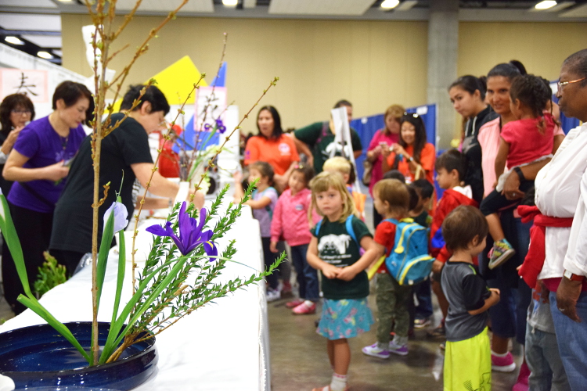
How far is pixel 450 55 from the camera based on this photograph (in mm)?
10586

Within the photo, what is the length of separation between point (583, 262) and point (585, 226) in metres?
0.09

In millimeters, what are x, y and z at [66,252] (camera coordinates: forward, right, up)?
(1991, -830, -208)

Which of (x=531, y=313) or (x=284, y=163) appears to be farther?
(x=284, y=163)

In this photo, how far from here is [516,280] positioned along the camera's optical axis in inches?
89.5

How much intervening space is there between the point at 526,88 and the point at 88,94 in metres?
1.82

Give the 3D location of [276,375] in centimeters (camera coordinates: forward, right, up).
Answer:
(254, -8, -84)

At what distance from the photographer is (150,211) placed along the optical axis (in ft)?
8.45

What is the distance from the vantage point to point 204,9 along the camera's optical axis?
10422 millimetres

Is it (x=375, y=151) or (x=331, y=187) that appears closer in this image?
(x=331, y=187)

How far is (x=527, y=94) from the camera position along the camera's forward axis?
81.0 inches

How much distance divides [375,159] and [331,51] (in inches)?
294

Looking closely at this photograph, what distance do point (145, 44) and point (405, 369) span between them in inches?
89.8

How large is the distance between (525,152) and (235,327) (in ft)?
5.12

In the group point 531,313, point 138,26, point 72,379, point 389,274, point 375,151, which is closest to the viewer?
point 72,379

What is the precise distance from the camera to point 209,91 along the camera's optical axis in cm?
342

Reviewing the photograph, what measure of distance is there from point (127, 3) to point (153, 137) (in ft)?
21.8

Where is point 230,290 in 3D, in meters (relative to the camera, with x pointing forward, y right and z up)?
(0.74, -0.09, -0.13)

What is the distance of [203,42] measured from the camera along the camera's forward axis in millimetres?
10781

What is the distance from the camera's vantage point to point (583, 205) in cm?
134

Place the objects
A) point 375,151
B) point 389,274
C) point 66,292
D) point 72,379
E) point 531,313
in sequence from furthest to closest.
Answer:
point 375,151, point 389,274, point 531,313, point 66,292, point 72,379

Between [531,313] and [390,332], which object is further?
[390,332]

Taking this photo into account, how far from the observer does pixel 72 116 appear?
7.91 feet
